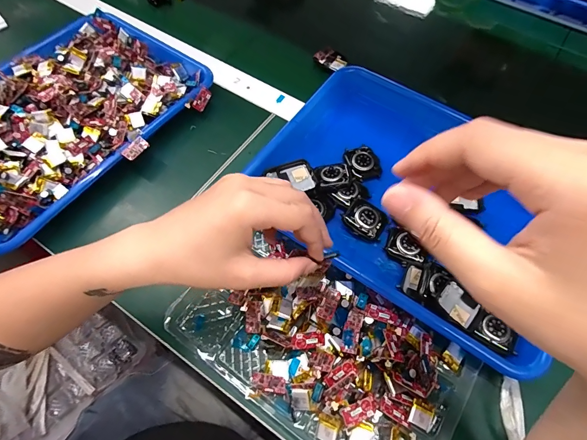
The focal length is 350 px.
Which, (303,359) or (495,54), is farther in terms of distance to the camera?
(495,54)

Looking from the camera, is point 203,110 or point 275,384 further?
point 203,110

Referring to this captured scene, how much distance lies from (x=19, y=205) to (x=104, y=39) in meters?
0.263

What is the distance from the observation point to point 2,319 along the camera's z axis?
25.4cm

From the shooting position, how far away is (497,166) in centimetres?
12.6

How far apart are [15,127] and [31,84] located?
0.263 feet

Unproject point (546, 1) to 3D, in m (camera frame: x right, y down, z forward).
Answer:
(0.418, -0.361, 0.566)

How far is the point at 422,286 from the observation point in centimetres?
31.9

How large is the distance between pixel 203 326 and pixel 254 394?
81 millimetres

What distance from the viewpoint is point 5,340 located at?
0.849 feet

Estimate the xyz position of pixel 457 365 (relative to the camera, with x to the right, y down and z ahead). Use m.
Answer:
(0.149, 0.133, 0.313)

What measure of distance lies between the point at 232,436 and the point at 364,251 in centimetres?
28.0

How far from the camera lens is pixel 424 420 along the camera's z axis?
285 millimetres

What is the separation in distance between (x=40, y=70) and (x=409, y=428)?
1.947 feet

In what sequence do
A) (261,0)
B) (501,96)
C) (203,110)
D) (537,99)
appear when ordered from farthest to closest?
(261,0) > (501,96) > (537,99) > (203,110)

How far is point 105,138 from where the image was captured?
41.7 cm

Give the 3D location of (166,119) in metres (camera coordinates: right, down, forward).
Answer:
(-0.157, -0.124, 0.431)

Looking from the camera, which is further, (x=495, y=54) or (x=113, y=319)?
(x=495, y=54)

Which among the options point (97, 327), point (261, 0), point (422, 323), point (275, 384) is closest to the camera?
point (275, 384)

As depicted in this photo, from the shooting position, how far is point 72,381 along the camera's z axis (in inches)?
31.28

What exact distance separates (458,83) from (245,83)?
0.842 m

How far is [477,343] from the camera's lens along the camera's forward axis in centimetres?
31.2

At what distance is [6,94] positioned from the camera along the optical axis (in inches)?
17.56
